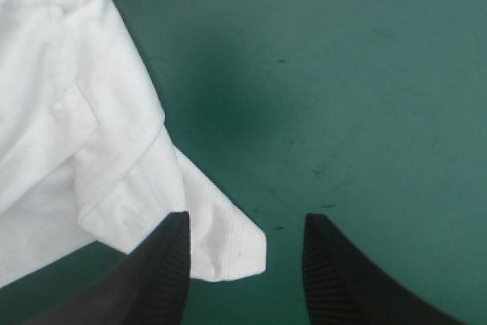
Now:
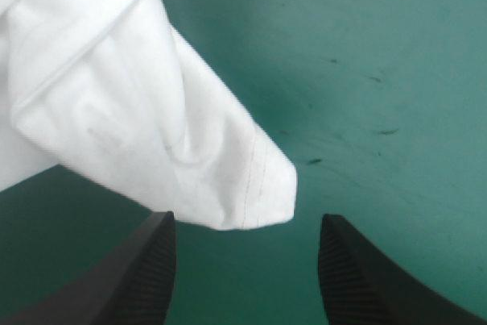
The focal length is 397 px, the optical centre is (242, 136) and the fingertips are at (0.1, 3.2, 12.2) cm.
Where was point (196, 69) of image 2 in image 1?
[192, 173]
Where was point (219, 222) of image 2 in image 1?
[211, 276]
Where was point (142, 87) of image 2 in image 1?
[157, 191]
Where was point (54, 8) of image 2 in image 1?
[104, 151]
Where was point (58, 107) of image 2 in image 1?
[105, 210]
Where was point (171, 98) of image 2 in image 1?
[175, 195]
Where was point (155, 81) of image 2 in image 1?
[165, 186]
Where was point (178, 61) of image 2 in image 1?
[180, 171]
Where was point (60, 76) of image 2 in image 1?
[108, 192]
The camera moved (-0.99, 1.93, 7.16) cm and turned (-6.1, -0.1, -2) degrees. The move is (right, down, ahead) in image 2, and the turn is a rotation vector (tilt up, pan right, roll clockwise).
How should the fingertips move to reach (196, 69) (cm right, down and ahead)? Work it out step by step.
In image 1: (192, 173)
Lens distortion: small
With the camera's turn undone = (192, 173) rotated by (6.1, 0.1, 2) degrees = (192, 129)
Shift in y = 129 - 69 = 60 px
Pixels from centre = 129 - 136 = -7 px
Depth = (focal length · move down - pixels from centre · move ahead) / shift = (397 · 1.93 - (-7) · 7.16) / 60 = (766.21 - (-50.12)) / 60 = 816.33 / 60 = 13.6 cm
Right of the camera = (x - centre x) · depth / focal length = (196 - 242) · 13.6 / 397 = -1.6 cm
Down from the camera = (y - centre y) · depth / focal length = (69 - 136) · 13.6 / 397 = -2.3 cm
Offset = (right, down, depth) - fingertips = (-1.6, -2.3, 13.6) - (0.1, 3.2, 12.2) = (-1.7, -5.5, 1.4) cm
Between the fingers? no
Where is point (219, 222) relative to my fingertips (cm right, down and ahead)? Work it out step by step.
In image 1: (211, 276)
Lens distortion: small
With the camera's turn undone = (211, 276) rotated by (6.1, 0.1, 2) degrees = (209, 229)
Shift in x = 209 - 219 = -10 px
Pixels from centre = 209 - 242 = -33 px
Depth = (focal length · move right - pixels from centre · move ahead) / shift = (397 · (-0.99) - (-33) · 7.16) / (-10) = (-393.03 - (-236.28)) / (-10) = -156.75 / (-10) = 15.7 cm
Right of the camera = (x - centre x) · depth / focal length = (219 - 242) · 15.7 / 397 = -0.9 cm
Down from the camera = (y - centre y) · depth / focal length = (222 - 136) · 15.7 / 397 = 3.4 cm
Offset = (right, down, depth) - fingertips = (-0.9, 3.4, 15.7) - (0.1, 3.2, 12.2) = (-1.0, 0.2, 3.5) cm
Between the fingers? no
